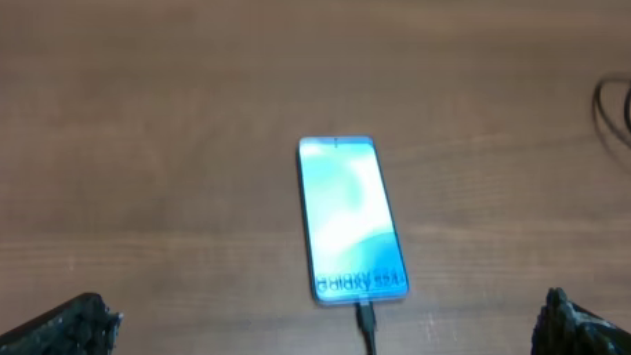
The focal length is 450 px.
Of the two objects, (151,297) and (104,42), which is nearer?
(151,297)

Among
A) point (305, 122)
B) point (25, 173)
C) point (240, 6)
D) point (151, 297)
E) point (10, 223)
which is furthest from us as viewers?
point (240, 6)

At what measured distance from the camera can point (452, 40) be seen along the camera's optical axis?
57.3 centimetres

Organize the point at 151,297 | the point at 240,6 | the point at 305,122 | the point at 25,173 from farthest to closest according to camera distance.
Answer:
the point at 240,6 > the point at 305,122 > the point at 25,173 > the point at 151,297

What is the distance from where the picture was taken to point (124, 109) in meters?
0.44

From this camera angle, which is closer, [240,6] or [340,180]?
[340,180]

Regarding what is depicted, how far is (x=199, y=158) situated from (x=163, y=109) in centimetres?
7.4

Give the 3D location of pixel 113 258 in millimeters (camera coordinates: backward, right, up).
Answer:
(-346, -152, -61)

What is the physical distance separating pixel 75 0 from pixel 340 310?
1.583ft

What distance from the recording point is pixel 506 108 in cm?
50.1

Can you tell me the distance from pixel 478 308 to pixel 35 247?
0.34 metres

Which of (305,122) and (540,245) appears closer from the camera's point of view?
(540,245)

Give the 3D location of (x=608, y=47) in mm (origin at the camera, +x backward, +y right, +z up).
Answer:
(-604, 411, 182)

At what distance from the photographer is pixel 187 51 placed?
50.1cm

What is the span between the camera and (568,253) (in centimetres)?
39.0

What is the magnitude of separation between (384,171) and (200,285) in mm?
192

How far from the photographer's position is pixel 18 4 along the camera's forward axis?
52.3 centimetres

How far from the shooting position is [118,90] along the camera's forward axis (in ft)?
1.49

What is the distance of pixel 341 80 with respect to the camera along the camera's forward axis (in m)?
0.50

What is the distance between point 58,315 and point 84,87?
1.405 feet

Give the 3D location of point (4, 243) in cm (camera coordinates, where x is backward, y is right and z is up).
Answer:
(-34.5, -23.3, -5.0)

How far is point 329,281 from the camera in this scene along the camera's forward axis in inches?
13.46

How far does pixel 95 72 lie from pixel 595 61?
614 millimetres
